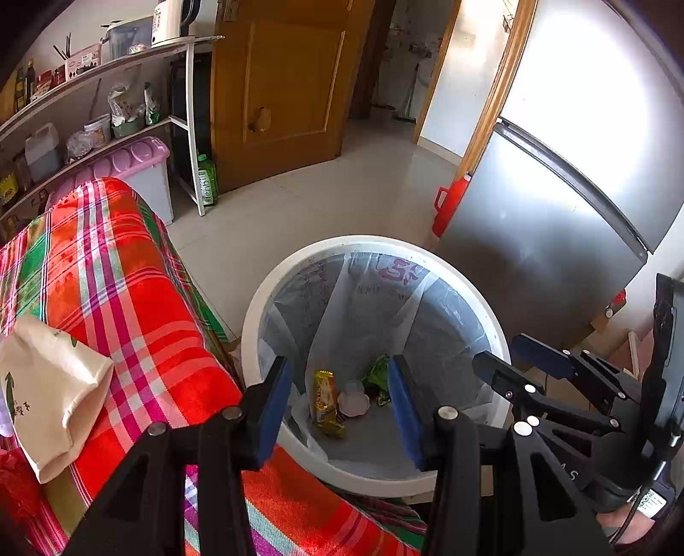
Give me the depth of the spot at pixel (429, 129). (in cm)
191.9 centimeters
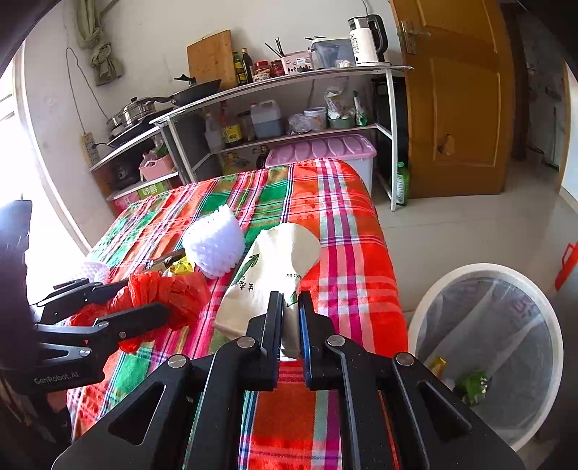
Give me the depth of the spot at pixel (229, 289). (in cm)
15.8 centimeters
